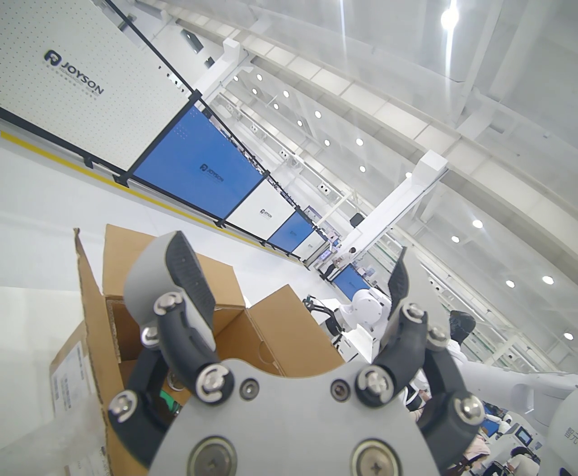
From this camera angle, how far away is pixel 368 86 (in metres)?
5.571

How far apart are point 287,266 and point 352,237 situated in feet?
8.104

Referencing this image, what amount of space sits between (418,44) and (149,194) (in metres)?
5.535

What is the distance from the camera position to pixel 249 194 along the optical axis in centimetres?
329.7

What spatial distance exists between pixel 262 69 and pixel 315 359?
9.064 meters

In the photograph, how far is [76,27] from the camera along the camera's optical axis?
119.1cm

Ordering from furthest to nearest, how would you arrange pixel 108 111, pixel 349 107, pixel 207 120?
pixel 349 107 → pixel 207 120 → pixel 108 111

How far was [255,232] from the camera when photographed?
13.403 feet

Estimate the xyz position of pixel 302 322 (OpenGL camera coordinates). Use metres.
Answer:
(0.018, -0.193, -0.488)

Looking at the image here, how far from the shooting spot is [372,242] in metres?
6.344

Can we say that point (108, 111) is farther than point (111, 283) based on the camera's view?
Yes

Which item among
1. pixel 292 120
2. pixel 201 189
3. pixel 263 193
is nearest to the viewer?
pixel 201 189

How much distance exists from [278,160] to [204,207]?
5271 millimetres

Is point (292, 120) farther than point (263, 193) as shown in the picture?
Yes

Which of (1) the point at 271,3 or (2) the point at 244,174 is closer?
(2) the point at 244,174

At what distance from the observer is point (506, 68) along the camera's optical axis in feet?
10.956

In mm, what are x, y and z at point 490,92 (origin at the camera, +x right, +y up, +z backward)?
(3819, 2854, -3853)

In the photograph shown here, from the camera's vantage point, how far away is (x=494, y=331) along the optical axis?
248.11 inches

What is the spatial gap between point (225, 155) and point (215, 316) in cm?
249.2

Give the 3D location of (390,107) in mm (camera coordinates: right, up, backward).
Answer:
(2431, 3361, -5411)

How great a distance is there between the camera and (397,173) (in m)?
6.398

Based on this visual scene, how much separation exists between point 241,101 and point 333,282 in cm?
727.7

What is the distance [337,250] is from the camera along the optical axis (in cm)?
650.1
